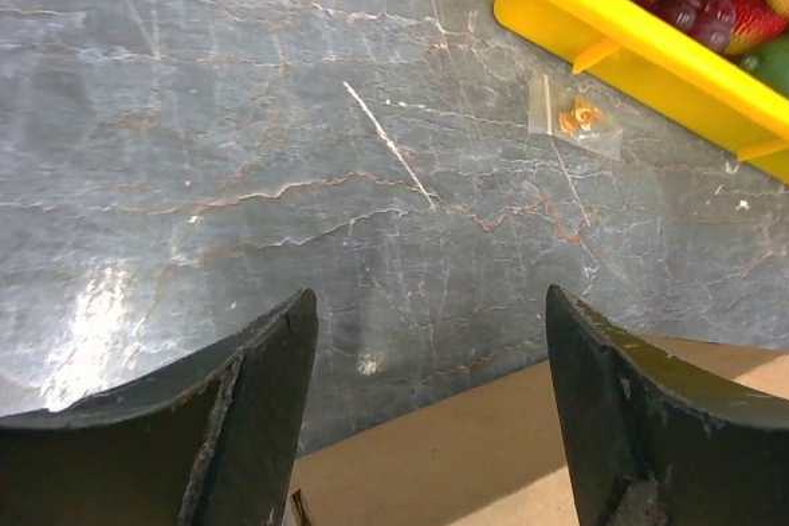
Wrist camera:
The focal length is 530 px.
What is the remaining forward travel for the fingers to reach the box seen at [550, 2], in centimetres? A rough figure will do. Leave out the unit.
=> 15
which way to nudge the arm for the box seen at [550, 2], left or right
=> right
